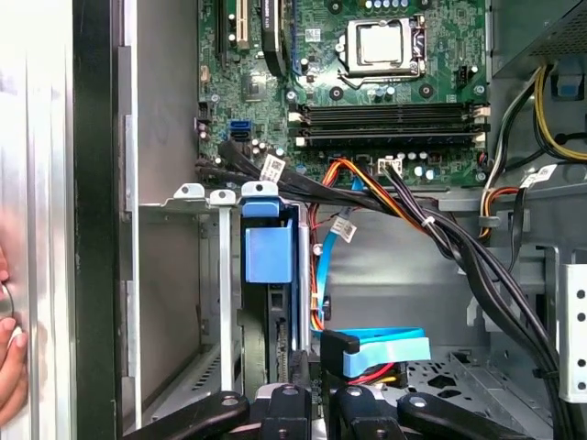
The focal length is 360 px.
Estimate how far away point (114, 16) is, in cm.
16.2
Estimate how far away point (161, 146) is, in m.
0.247
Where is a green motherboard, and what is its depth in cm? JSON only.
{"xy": [239, 89], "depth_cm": 31.5}
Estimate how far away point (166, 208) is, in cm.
21.0
